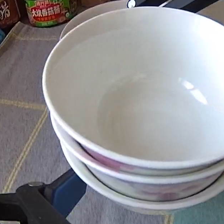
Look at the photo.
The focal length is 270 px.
| farther from viewpoint point (93,89) vs point (66,181) | Point (93,89) |
| point (20,169) or point (0,66) farther away | Point (0,66) |
| camera depth of point (57,26) | 0.45 m |
| camera depth of point (122,83) | 0.15 m |
| depth at point (7,64) | 0.39 m |
| range point (0,66) to point (122,83) | 0.30 m |
